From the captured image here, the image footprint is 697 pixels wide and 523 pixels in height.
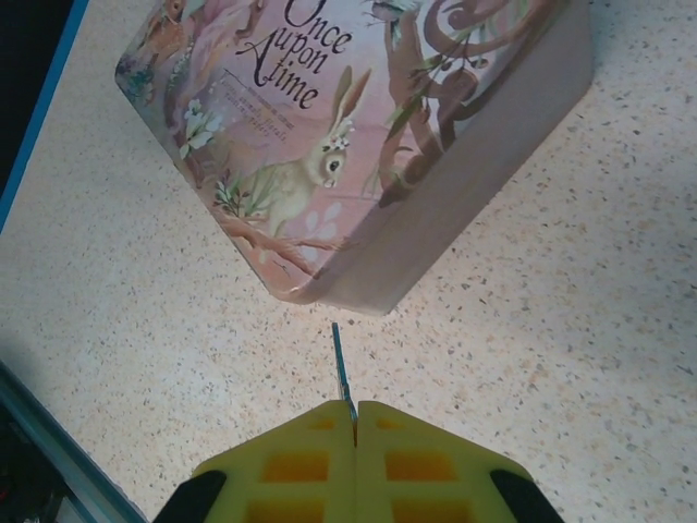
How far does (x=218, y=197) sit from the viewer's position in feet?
0.692

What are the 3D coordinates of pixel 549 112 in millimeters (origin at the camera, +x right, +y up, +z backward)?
(95, 73, -201)

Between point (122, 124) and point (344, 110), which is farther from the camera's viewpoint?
point (122, 124)

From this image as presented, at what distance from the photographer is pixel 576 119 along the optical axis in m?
0.213

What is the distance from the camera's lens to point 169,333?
1.113 feet

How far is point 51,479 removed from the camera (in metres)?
0.374

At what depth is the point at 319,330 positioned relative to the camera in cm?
26.6

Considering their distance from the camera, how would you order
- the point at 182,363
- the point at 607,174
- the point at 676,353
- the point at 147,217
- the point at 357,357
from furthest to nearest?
the point at 147,217
the point at 182,363
the point at 357,357
the point at 607,174
the point at 676,353

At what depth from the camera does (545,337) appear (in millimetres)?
199

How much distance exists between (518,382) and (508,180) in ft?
0.339

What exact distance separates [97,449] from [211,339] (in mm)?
157

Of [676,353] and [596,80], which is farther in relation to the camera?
[596,80]

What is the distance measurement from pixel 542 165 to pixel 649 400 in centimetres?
11.8

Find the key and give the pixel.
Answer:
(341, 365)

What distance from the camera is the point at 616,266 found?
19.0 cm

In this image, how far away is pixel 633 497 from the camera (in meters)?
0.170

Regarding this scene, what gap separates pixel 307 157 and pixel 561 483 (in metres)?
0.179

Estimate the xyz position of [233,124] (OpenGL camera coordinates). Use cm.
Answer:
(-6.0, 7.2, -21.8)
